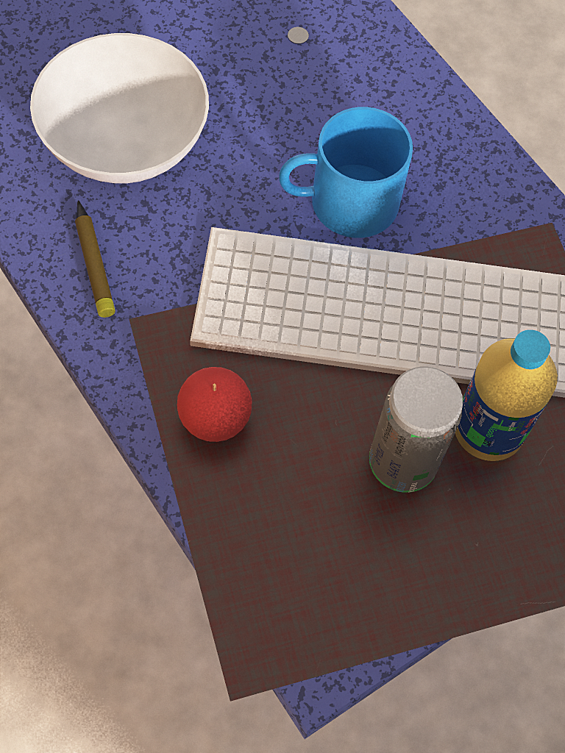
Input: Can you tell how far the mug at (357, 157) is from the camera? I need it in meters. Roughly is fine. Leave out the unit.
Output: 1.2
Input: Please verify whether the lens is less than 2 meters from the marker at (94, 263). Answer yes or no.
Output: Yes
Input: If I drew a straight line from point (177, 301) to the marker at (94, 263), how long would it be? I need it in meters. Roughly is fine. Leave out the unit.
Output: 0.1
Input: Check whether the distance from the camera to the bowl at (120, 106) is below 3 meters. Answer yes or no.
Output: Yes
